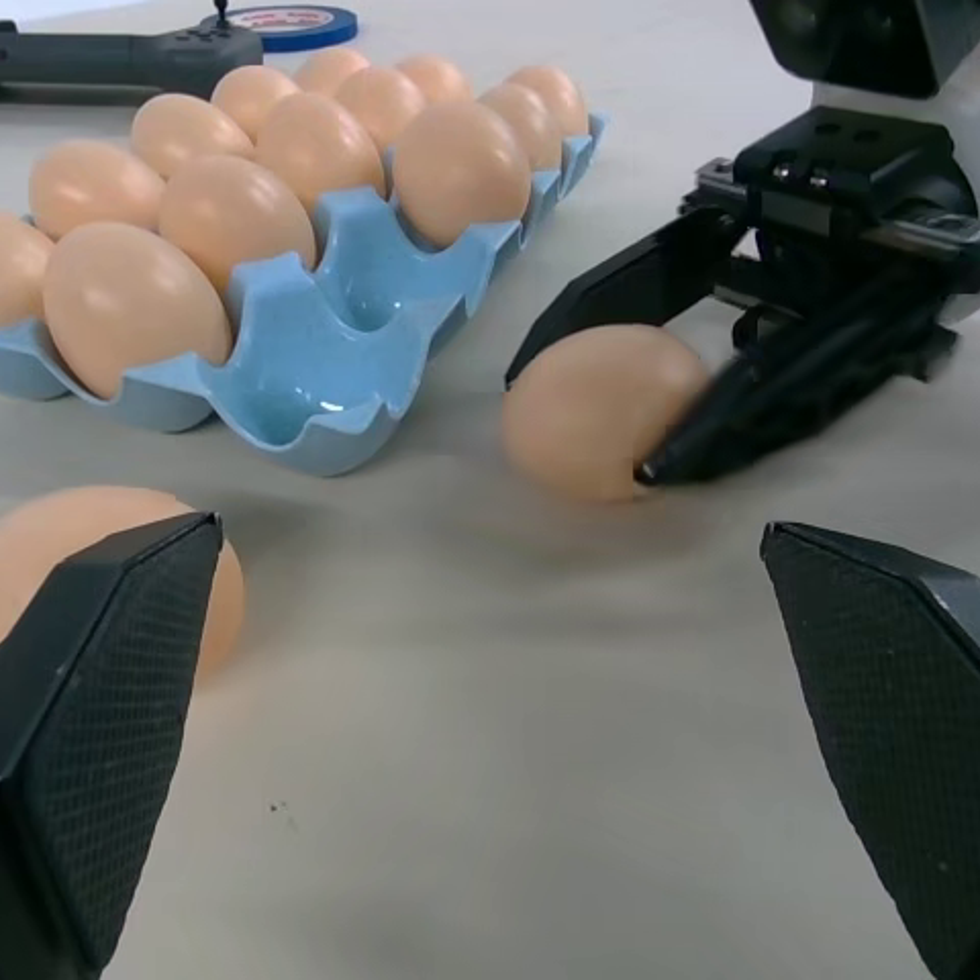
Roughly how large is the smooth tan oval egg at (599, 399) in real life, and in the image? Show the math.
Physical size: about 4.1 cm
Edge pixels: (546, 486), (645, 326)
Apparent size = sqrt((645 - 546)^2 + (486 - 326)^2) = 188 px
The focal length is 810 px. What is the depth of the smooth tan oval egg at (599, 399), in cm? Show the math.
Depth = focal length * physical size / apparent size = 810 * 4.1 / 188 = 17.7 cm
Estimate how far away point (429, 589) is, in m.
0.172
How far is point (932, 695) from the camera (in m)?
0.070
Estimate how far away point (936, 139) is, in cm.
17.8
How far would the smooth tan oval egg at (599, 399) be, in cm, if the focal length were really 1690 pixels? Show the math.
Depth = focal length * physical size / apparent size = 1690 * 4.1 / 188 = 36.9 cm
